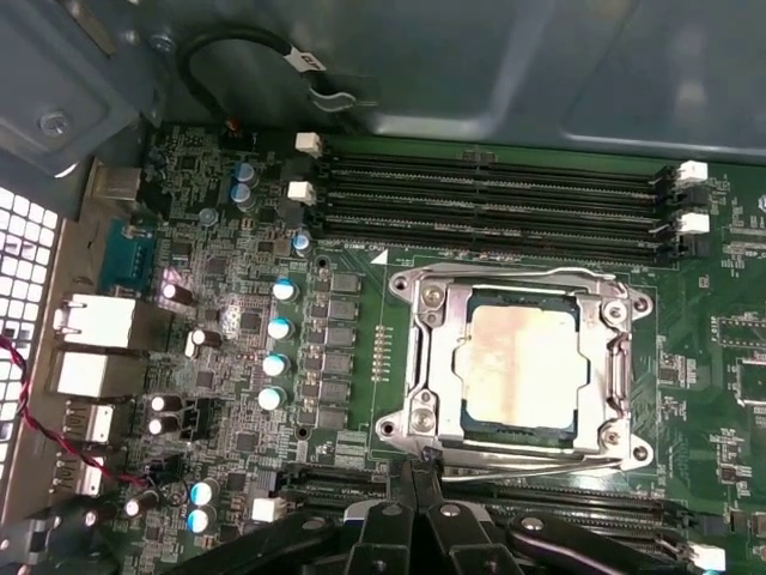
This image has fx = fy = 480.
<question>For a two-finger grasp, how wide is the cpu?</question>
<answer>To grasp the cpu, the gripper must open about 1.9 inches.</answer>
